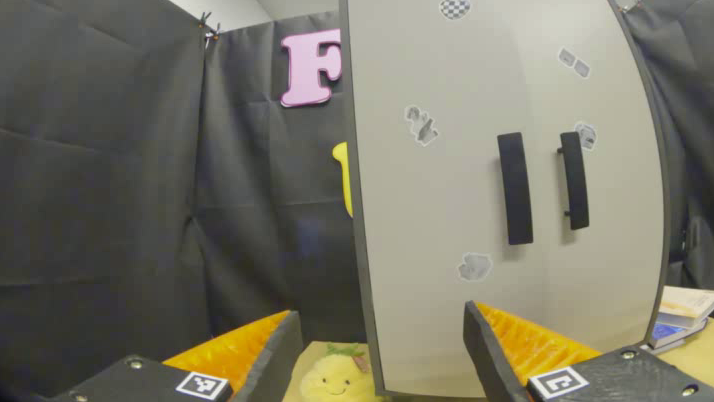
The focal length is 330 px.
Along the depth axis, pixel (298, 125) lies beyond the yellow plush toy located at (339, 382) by 58 cm.
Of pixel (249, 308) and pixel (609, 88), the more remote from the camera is pixel (249, 308).
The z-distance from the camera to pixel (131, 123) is 85 cm.
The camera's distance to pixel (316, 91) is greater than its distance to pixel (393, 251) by 69 cm.
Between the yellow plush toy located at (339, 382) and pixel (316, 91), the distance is 110 cm.
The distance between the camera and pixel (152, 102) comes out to 95 cm.
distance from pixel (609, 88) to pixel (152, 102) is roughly 134 cm
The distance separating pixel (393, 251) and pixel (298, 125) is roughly 85 cm.
